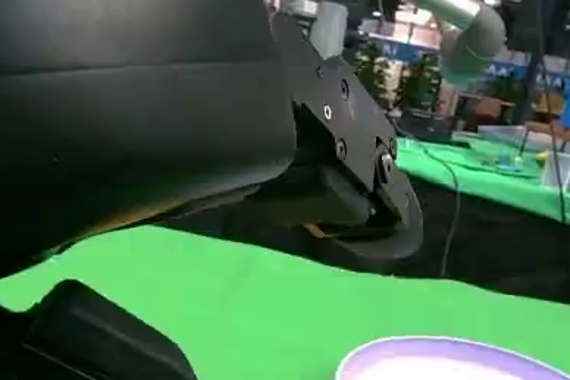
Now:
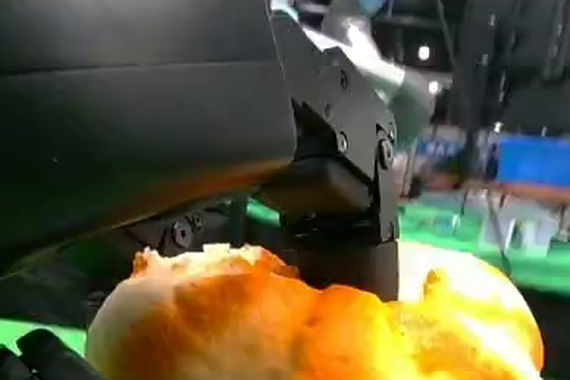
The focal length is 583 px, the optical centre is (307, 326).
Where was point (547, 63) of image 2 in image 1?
out of view
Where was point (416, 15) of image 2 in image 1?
out of view
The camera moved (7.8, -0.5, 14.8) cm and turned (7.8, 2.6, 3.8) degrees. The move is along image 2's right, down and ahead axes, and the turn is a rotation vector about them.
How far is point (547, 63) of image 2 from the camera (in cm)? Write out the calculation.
Same point in image 1: out of view, so can't triangulate
Depth: about 230.1 cm
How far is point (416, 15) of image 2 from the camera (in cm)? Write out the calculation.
Same point in image 1: out of view, so can't triangulate
Depth: about 288.5 cm
